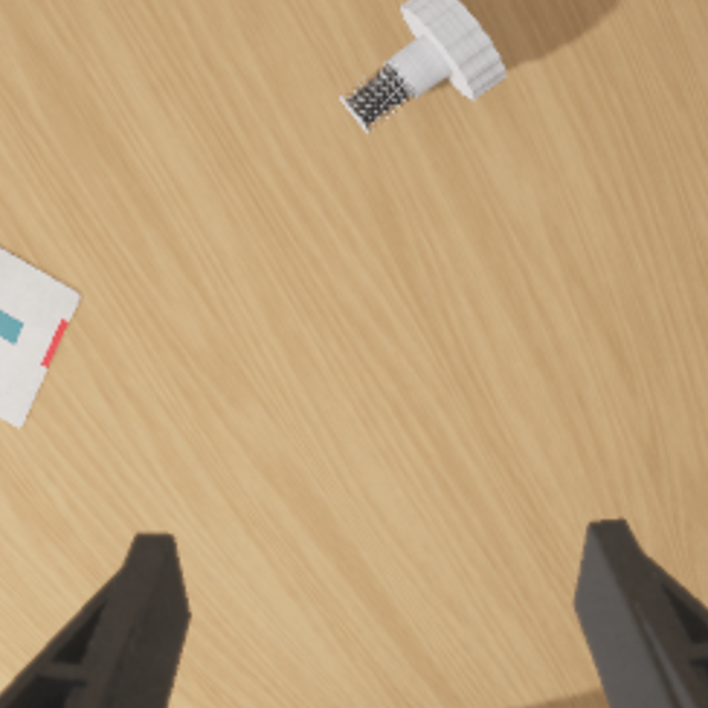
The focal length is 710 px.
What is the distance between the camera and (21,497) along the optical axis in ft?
1.19

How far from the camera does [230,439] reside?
35.5 cm

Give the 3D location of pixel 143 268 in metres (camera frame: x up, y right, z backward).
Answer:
(0.039, -0.097, -0.318)

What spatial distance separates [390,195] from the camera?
311 mm

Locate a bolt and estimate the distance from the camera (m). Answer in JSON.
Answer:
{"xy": [430, 59], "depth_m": 0.257}

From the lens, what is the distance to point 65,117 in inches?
11.34

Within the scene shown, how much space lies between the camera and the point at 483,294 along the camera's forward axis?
0.33 metres

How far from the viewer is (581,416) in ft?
1.18

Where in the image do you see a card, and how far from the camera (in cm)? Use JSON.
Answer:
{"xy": [7, 335], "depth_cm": 32.6}

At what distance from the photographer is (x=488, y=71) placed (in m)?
0.25

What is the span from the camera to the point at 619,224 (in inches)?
12.62
